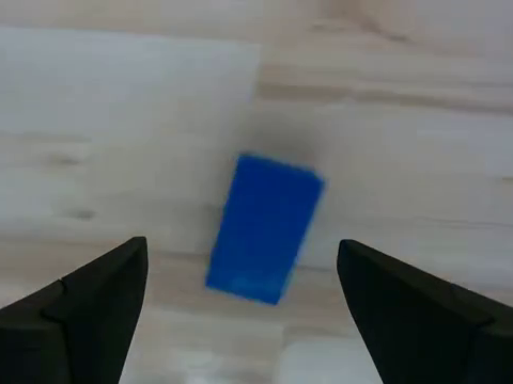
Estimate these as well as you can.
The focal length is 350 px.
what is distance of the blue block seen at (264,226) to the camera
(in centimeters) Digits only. 14.8
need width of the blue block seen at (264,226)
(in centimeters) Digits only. 3.6
